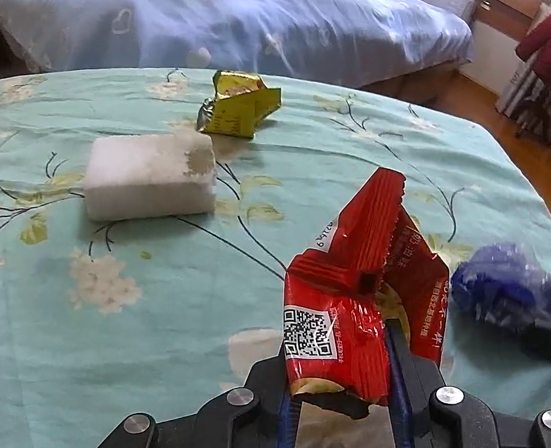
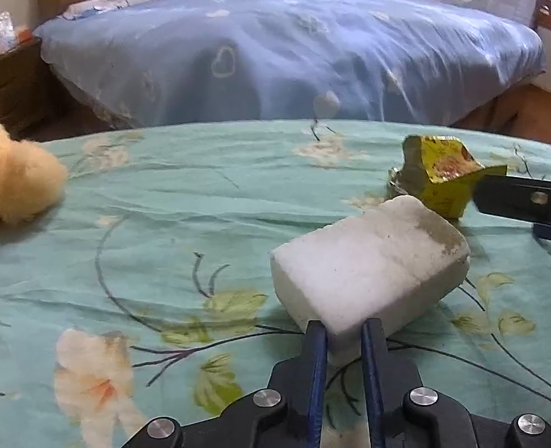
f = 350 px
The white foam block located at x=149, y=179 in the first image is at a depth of 20cm.
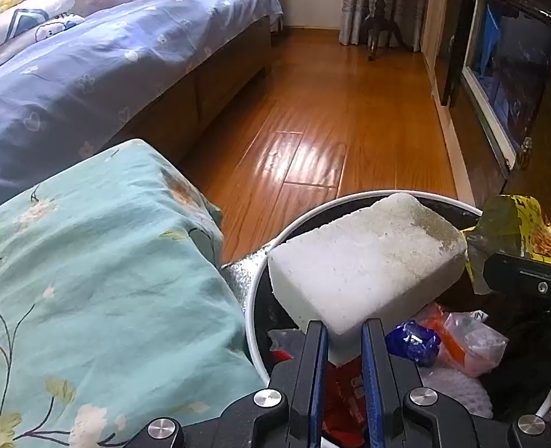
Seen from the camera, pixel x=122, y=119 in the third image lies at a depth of 76cm.
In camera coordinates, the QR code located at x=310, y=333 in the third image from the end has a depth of 9cm.
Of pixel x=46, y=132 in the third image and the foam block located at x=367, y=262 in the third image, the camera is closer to the foam block located at x=367, y=262 in the third image.
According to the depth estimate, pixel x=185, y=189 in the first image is 21cm from the camera.
